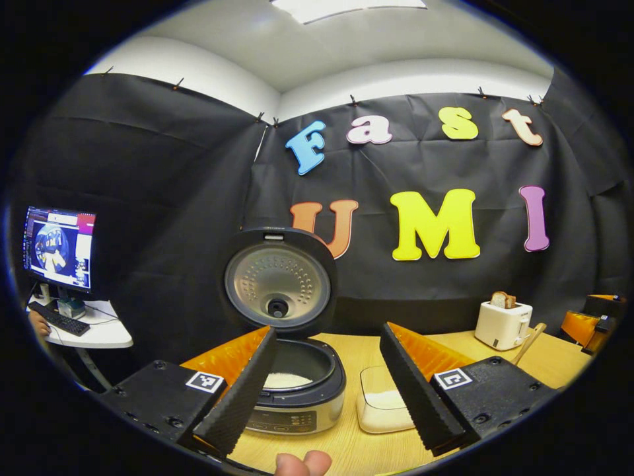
When you look at this photo, can you tell me which of the two, point (x=318, y=386) or point (x=467, y=364), is positioned farther away from the camera that took it? Answer in a sentence.
Point (x=318, y=386) is the more distant one.

I wonder if point (x=450, y=223) is further away from the camera than point (x=386, y=118).
no

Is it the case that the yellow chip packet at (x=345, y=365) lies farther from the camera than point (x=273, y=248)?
This photo doesn't show any yellow chip packet.

